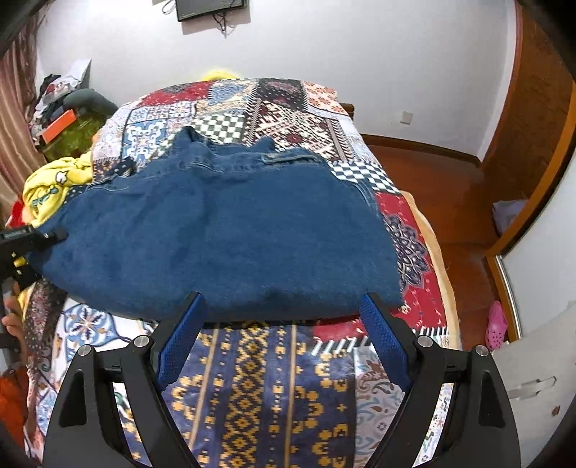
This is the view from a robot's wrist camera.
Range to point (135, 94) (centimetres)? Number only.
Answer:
103.8
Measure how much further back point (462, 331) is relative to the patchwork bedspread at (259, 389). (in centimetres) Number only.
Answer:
46.7
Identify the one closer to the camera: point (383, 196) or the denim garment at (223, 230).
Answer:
denim garment at (223, 230)
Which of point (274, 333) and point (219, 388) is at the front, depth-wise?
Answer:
point (219, 388)
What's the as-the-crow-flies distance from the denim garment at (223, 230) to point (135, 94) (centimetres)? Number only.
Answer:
160.7
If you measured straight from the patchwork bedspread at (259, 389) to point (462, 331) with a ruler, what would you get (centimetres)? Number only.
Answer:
92.0
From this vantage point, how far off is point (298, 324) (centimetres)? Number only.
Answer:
19.5
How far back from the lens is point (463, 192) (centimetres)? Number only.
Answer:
112.3
